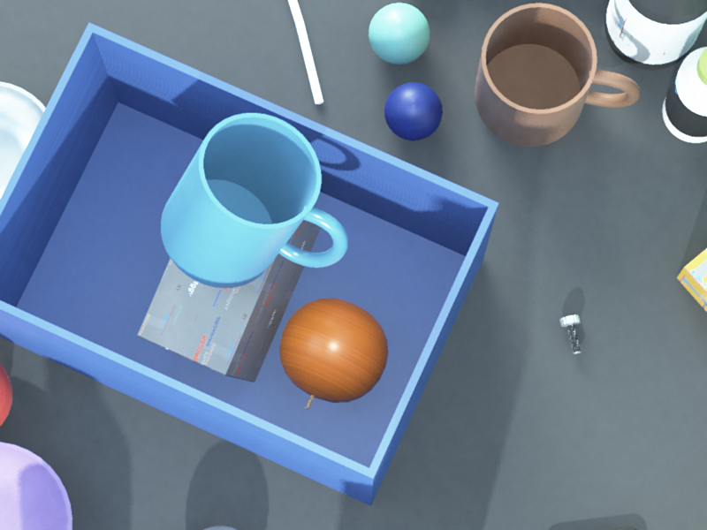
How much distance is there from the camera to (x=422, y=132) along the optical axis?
5.307 feet

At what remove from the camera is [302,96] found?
5.430ft

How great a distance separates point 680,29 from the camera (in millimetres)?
1568

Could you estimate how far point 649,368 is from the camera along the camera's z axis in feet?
5.289

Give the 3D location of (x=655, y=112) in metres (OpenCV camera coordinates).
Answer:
(0.224, -0.113, 1.653)

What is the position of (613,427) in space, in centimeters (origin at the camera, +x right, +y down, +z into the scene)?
(18.8, 11.7, 160.3)

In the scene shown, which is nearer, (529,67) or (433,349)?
(433,349)

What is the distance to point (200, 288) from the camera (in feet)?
5.062

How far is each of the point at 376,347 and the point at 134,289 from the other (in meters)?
0.194

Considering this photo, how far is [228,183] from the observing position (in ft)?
5.019

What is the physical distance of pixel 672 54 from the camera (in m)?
1.626

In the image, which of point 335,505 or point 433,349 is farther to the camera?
point 335,505

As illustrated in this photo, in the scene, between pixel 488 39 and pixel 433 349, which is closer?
pixel 433 349

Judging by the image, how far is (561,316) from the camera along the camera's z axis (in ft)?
5.316

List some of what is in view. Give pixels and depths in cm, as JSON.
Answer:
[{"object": "ball", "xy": [399, 34], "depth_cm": 161.9}]

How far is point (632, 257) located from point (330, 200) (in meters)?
0.225

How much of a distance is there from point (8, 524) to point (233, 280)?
0.846 ft

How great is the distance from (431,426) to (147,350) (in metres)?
0.213
